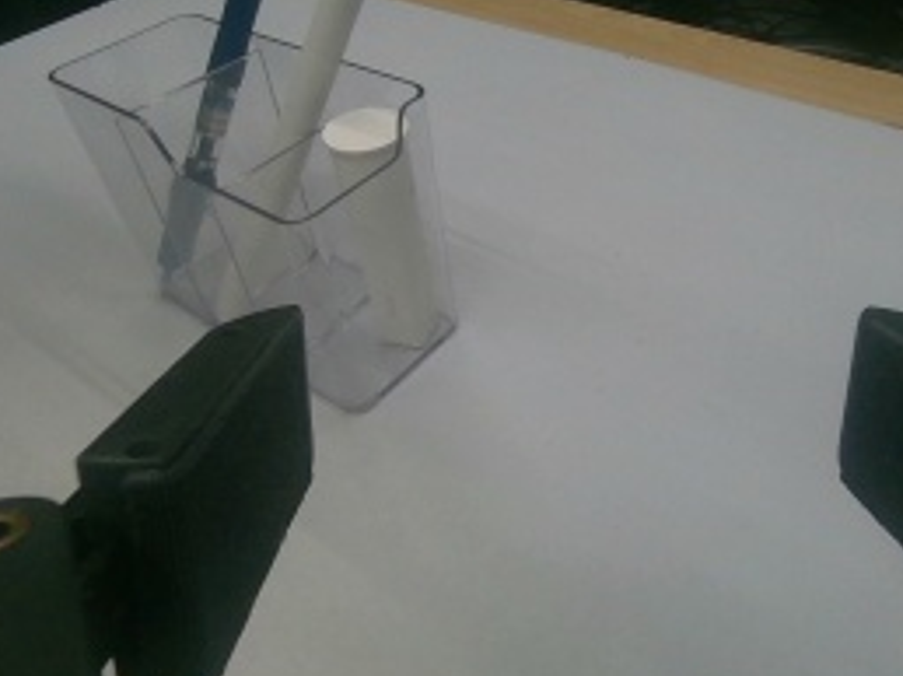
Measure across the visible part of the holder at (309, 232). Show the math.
Real size ≈ 16.0 cm
Opposite edges: (201, 19), (394, 385)
Size in the image = √((394 - 201)² + (385 - 19)²) = 414 px
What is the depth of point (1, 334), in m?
0.318
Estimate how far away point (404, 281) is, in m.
0.260
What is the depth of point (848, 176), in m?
0.359
